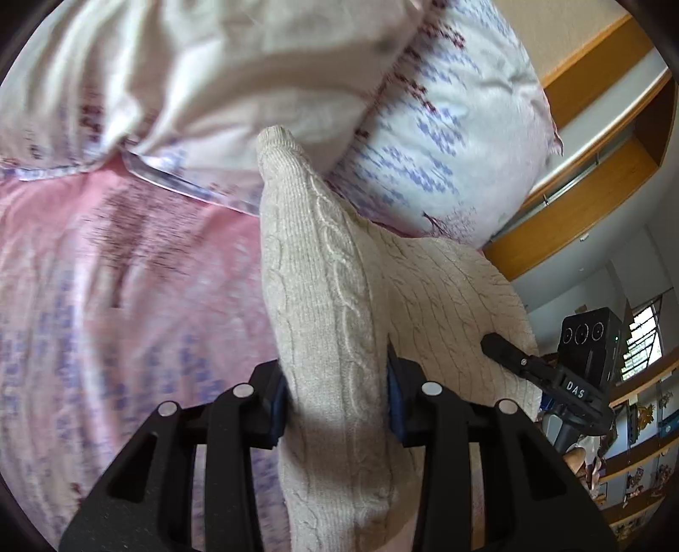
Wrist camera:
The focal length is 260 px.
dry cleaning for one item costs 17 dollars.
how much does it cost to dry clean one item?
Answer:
it costs 17 dollars.
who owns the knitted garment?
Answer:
can't tell from the photo
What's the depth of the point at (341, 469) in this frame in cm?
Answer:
7.4 centimeters.
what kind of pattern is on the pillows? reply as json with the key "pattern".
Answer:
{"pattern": "floral"}
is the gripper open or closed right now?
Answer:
partly open, around the fabric
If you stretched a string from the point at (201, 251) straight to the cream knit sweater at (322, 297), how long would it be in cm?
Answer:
14.3 centimeters.
